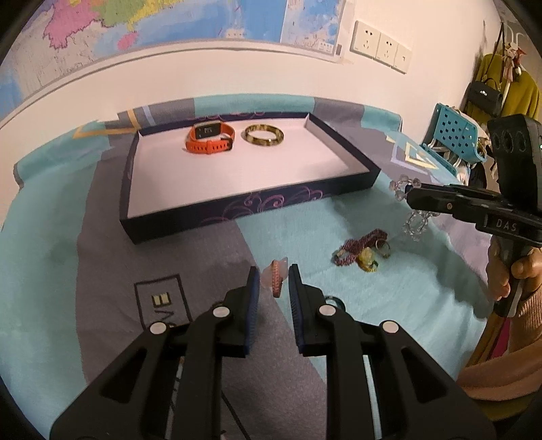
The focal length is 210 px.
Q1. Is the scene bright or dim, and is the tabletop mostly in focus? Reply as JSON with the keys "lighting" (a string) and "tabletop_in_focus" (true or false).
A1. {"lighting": "bright", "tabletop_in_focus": true}

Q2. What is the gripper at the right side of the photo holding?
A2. A clear beaded bracelet

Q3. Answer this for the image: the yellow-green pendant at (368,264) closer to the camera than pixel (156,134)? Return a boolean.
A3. true

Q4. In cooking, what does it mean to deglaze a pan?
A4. Loosening browned bits with liquid

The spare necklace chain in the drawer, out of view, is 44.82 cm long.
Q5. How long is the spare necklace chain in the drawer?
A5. The spare necklace chain is 44.82 cm long.

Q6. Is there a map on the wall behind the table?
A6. Yes, part of a colourful map is on the wall.

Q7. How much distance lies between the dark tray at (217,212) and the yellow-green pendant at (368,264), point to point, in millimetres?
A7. 145 mm

